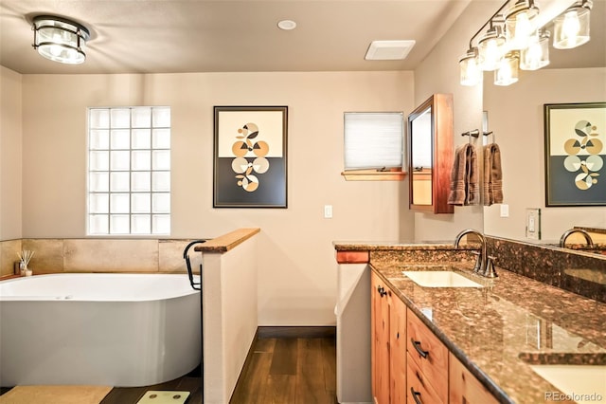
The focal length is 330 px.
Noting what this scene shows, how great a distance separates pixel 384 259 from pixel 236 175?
5.87ft

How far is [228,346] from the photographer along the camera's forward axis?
2.04 meters

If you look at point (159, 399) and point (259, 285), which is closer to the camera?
point (159, 399)

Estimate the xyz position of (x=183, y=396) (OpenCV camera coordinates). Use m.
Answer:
(-0.78, 1.27, 2.17)

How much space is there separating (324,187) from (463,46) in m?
1.61

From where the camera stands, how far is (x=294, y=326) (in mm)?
3213

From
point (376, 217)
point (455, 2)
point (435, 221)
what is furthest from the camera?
point (376, 217)

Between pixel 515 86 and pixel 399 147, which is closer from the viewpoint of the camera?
pixel 515 86

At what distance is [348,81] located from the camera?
127 inches

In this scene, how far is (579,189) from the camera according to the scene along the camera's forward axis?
129cm

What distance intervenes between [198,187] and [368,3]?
2.15 meters

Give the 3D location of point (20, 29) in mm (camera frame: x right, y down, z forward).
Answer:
(-2063, -1255, 2432)

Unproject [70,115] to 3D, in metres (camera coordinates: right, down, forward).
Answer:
(-2.30, -0.86, 3.29)

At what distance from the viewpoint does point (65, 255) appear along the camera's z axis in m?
3.25

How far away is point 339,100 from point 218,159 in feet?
4.33

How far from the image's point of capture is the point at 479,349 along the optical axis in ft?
2.64

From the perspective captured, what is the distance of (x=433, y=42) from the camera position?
264 cm

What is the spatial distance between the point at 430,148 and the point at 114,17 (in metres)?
2.42

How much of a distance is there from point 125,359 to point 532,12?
307 centimetres

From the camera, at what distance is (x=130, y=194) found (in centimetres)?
338

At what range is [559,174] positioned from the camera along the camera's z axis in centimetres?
138

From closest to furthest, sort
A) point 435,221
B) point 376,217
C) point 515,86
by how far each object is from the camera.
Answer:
point 515,86, point 435,221, point 376,217

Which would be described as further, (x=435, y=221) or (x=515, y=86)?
(x=435, y=221)
